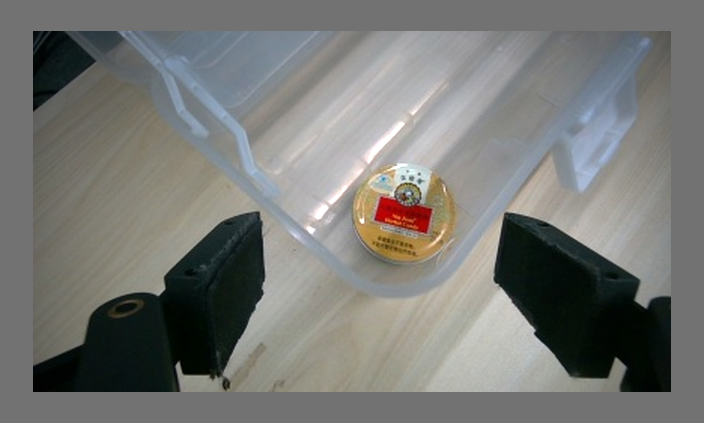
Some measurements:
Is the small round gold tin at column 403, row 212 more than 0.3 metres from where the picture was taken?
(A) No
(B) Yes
(A) No
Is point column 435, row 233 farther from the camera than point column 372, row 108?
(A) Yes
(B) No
(B) No
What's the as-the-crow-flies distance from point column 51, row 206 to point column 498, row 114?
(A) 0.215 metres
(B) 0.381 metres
(B) 0.381 metres
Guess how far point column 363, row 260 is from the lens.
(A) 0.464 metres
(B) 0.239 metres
(B) 0.239 metres
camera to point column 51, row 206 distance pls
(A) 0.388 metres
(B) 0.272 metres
(B) 0.272 metres
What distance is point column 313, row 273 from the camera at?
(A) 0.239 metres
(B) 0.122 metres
(A) 0.239 metres
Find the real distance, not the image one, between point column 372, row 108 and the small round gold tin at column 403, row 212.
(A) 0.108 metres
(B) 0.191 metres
(A) 0.108 metres
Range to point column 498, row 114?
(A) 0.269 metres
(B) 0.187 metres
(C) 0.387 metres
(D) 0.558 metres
(A) 0.269 metres
